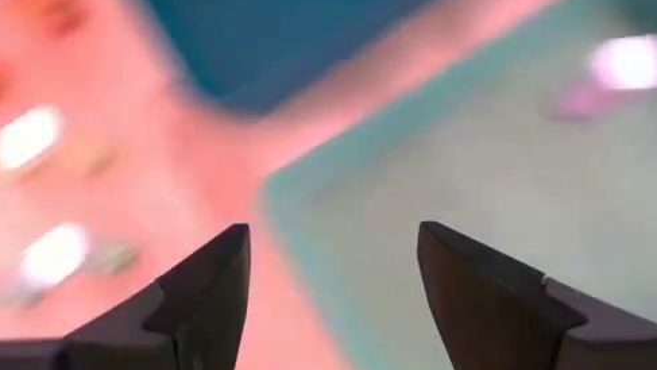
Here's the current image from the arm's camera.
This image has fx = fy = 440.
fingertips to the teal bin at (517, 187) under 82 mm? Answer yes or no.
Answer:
no
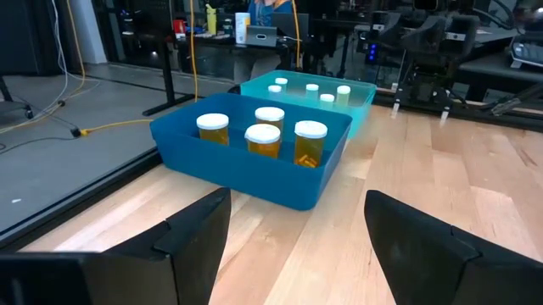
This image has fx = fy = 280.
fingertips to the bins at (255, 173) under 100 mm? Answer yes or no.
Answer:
no
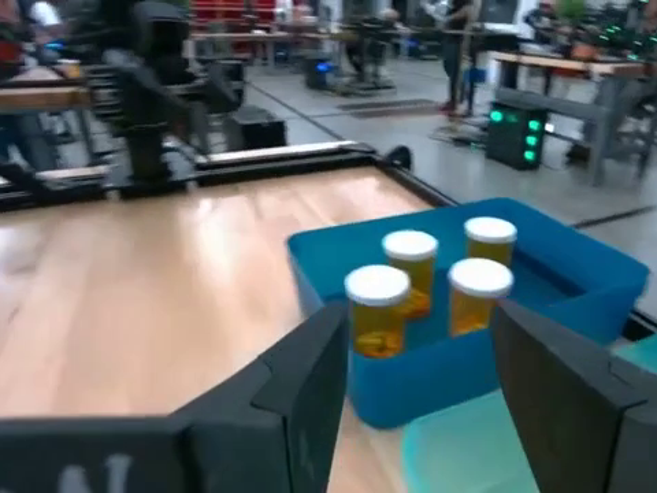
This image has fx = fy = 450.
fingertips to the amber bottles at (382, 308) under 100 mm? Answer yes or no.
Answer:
no
